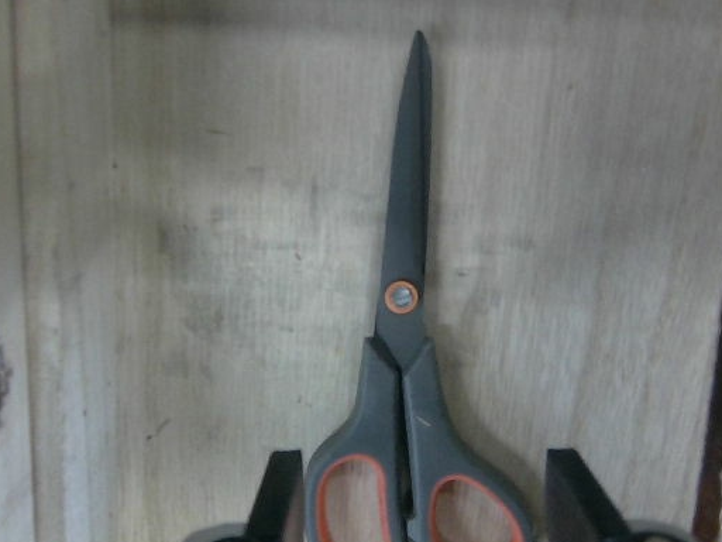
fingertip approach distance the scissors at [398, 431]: 2.2 in
